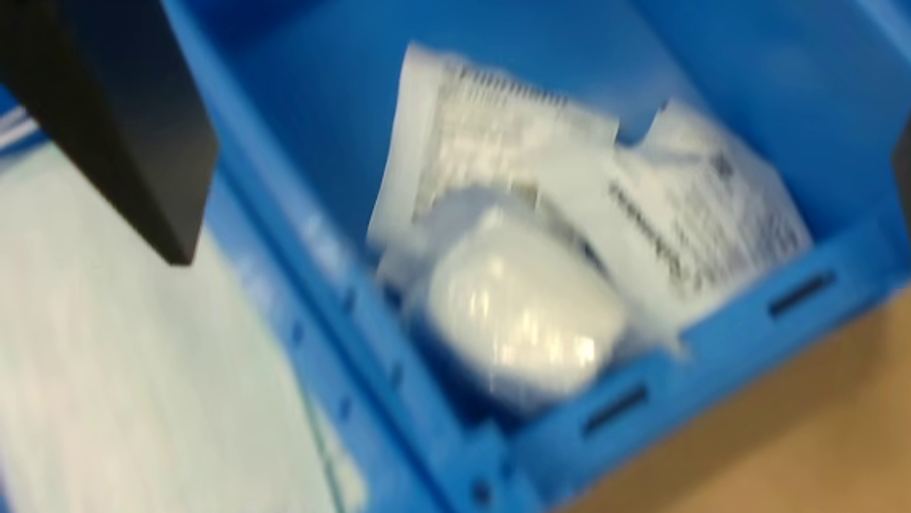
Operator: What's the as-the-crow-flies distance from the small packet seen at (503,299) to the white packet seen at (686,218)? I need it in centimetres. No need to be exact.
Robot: 6 centimeters
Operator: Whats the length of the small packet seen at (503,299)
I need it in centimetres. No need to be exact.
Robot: 7 centimeters
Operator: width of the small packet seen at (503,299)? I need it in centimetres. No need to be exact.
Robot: 4 centimeters
